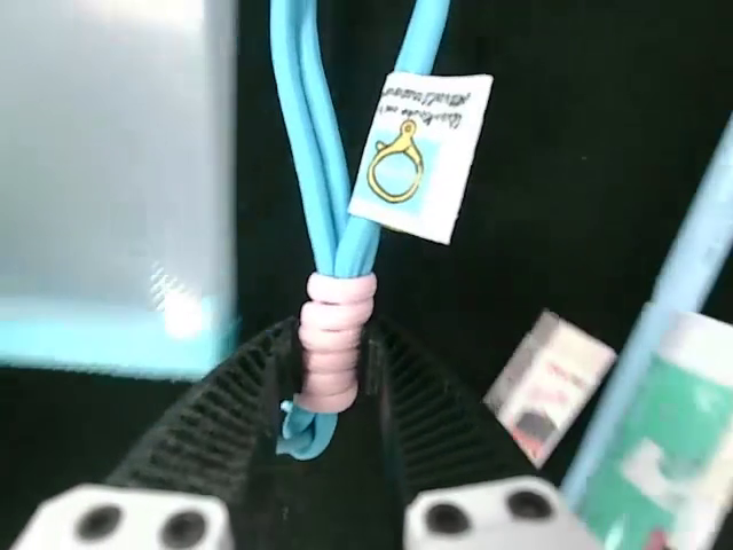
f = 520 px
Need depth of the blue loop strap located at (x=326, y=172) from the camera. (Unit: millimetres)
Approx. 124 mm.

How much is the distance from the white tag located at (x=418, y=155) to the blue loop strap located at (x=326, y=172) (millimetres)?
Approx. 24 mm.

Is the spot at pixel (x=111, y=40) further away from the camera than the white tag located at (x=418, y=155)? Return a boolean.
True

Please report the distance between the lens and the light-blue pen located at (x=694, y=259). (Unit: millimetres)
Approx. 132 mm.

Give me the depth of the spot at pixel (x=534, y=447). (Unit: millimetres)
Approx. 136 mm.

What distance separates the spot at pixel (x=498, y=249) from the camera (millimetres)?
Approx. 141 mm.

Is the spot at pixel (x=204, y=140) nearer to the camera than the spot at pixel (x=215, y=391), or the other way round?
The spot at pixel (x=215, y=391).

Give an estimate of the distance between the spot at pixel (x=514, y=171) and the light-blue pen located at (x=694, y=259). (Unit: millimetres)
Approx. 50 mm.

